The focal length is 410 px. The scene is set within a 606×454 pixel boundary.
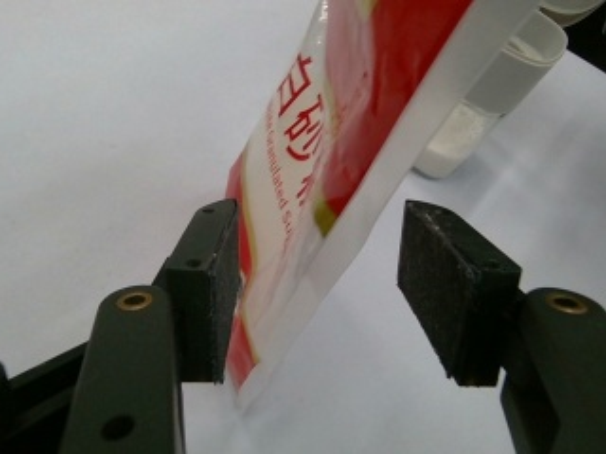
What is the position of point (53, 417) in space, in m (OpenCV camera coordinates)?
(-0.039, 0.030, 0.062)

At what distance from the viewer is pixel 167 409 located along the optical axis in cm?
5.1

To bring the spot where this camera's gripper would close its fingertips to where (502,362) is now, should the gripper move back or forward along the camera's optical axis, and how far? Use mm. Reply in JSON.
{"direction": "back", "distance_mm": 32}

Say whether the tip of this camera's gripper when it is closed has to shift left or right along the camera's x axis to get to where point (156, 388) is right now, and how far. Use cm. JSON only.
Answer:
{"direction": "left", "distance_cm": 2.3}

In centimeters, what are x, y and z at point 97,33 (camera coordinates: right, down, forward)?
(-15.3, -14.5, 29.6)

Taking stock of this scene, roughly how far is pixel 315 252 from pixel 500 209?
256mm

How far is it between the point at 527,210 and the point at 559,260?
0.044 m

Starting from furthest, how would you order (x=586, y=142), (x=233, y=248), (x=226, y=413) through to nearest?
1. (x=586, y=142)
2. (x=226, y=413)
3. (x=233, y=248)

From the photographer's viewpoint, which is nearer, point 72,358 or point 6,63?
point 72,358

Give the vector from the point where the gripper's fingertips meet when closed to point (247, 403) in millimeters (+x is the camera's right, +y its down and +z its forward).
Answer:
(-29, 78, 72)

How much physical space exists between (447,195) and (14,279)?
10.98 inches

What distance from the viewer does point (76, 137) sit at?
24.1 centimetres

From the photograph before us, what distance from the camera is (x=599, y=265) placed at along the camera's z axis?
320 millimetres

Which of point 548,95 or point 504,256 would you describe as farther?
point 548,95

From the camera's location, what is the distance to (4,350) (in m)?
0.170

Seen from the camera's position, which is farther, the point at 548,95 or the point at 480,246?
the point at 548,95

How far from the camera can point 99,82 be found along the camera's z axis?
10.65 inches

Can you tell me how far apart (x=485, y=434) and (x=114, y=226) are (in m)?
0.225

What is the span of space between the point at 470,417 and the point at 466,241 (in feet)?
0.567

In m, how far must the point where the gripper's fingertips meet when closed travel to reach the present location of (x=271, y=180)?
0.055

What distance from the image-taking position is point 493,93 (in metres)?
0.242

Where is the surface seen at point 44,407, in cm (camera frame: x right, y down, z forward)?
(-4.1, 2.9, 6.3)

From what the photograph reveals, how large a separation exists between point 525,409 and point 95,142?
0.251m

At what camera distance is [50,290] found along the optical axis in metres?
0.190

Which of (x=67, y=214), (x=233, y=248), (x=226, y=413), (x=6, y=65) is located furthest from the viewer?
(x=6, y=65)

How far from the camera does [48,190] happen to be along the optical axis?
0.217 meters

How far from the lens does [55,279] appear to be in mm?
193
